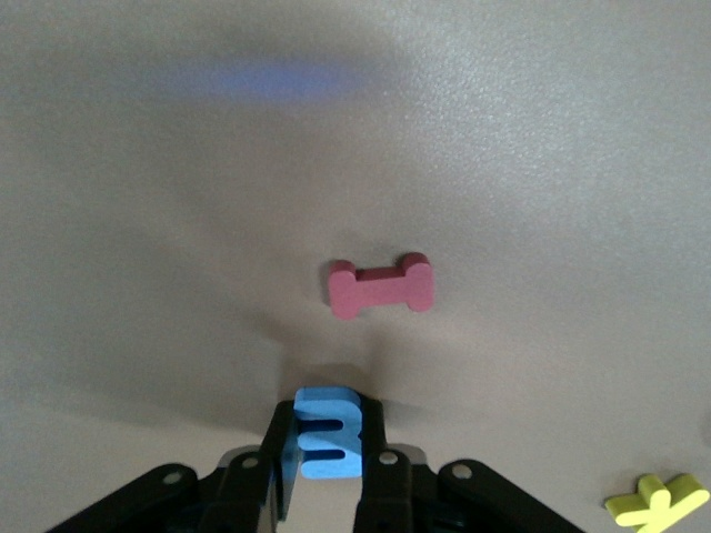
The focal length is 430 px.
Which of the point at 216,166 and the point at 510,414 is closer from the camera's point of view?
the point at 216,166

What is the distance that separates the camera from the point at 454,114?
119 mm

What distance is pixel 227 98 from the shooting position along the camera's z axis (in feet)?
0.380

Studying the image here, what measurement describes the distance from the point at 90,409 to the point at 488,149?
15.9cm

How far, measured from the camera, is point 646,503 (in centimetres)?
17.1

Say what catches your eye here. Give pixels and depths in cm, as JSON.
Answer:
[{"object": "blue letter", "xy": [327, 432], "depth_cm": 14.8}, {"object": "pink letter", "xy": [381, 287], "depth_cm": 13.0}]

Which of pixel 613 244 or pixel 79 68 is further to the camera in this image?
pixel 613 244

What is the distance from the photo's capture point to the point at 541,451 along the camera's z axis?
16.5cm

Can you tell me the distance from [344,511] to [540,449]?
81 millimetres

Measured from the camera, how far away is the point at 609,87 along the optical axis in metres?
0.118

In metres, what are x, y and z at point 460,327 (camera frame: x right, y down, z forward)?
(0.034, 0.020, 0.144)

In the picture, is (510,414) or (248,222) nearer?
(248,222)

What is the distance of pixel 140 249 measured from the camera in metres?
0.131

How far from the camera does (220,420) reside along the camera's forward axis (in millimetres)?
155

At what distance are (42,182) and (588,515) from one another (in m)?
0.234

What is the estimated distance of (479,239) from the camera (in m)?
0.133

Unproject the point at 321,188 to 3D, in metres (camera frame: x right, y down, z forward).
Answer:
(-0.011, -0.023, 0.126)

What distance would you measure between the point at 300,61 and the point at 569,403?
147 millimetres
